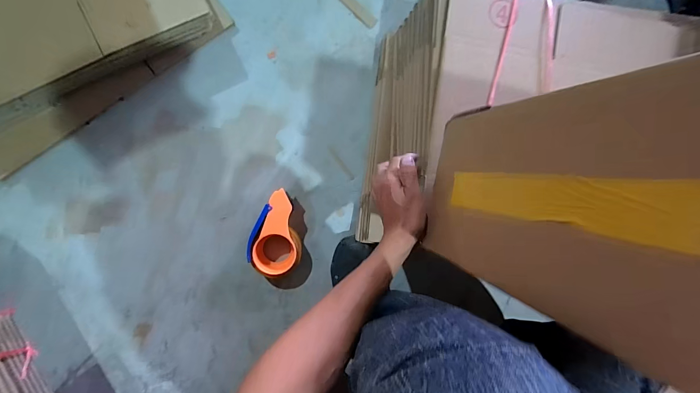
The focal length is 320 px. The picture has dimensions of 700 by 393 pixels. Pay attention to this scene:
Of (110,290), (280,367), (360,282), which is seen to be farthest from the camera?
(110,290)

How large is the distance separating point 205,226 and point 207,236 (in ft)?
0.06

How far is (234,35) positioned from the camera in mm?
637

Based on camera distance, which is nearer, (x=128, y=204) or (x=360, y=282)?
(x=360, y=282)

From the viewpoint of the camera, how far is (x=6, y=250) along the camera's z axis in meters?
0.57

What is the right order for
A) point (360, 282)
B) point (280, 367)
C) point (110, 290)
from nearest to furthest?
point (280, 367) < point (360, 282) < point (110, 290)

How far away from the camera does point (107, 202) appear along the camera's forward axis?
59.5cm

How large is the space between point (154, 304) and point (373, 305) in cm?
44.5

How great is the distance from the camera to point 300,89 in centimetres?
65.2

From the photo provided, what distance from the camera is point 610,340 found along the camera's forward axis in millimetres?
207

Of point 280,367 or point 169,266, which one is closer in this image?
point 280,367

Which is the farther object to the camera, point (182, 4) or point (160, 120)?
point (160, 120)

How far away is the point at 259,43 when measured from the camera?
2.121 feet

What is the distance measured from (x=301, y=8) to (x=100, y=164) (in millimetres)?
490

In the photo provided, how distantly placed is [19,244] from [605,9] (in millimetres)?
1093

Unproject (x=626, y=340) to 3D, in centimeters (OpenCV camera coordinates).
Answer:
(17.0, 8.8, 19.9)

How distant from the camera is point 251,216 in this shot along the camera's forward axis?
0.63 meters

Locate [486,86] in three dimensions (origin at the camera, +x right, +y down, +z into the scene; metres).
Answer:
(0.217, -0.175, 0.516)

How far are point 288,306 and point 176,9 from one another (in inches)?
21.97

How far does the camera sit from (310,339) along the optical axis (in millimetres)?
345

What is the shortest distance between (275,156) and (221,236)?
0.614 feet

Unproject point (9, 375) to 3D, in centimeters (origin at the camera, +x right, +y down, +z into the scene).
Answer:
(-42.9, 22.6, 40.8)

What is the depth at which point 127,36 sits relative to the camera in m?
0.54
